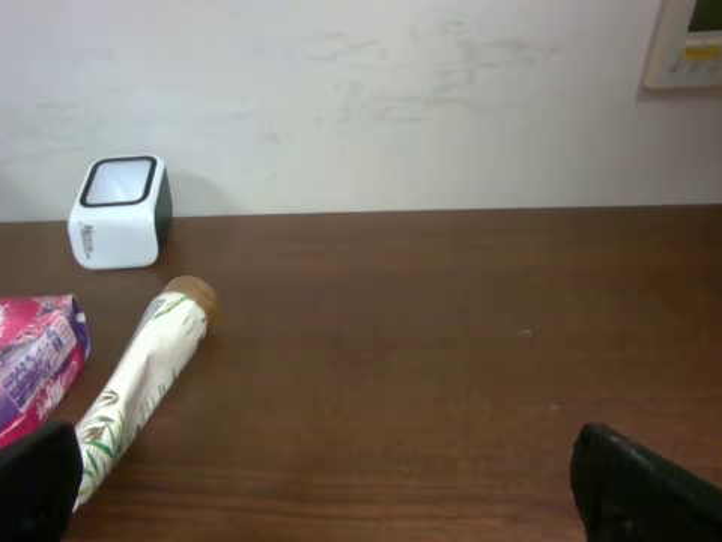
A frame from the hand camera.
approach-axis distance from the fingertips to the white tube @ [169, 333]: 8.6 inches
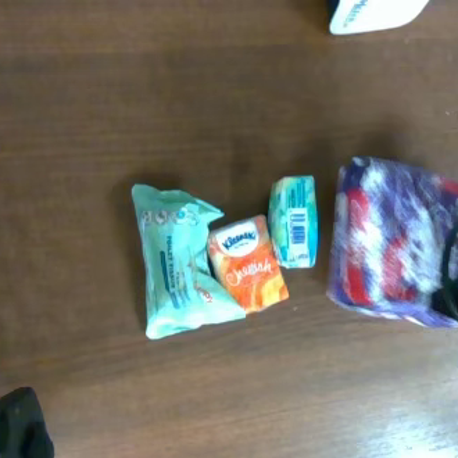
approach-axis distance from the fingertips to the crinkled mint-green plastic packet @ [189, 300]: 9.1 inches
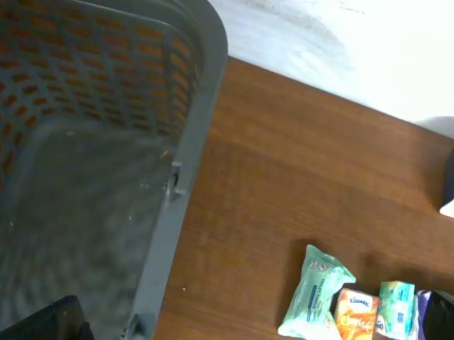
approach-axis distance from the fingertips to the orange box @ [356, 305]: 11.3 inches
